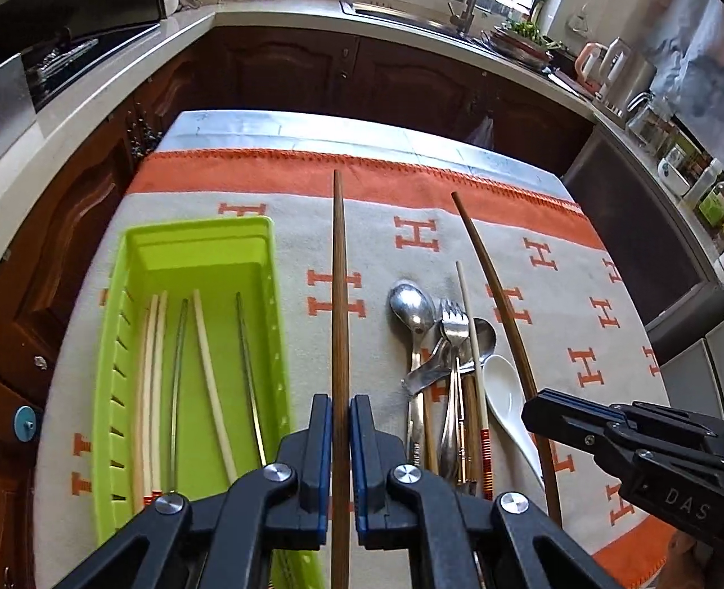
The depth of the dark wooden chopstick at pixel (338, 298) is 15cm.
The camera depth at point (281, 388) is 19cm.
Between point (58, 391) and point (300, 257), the one that lies farther from the camera is point (300, 257).
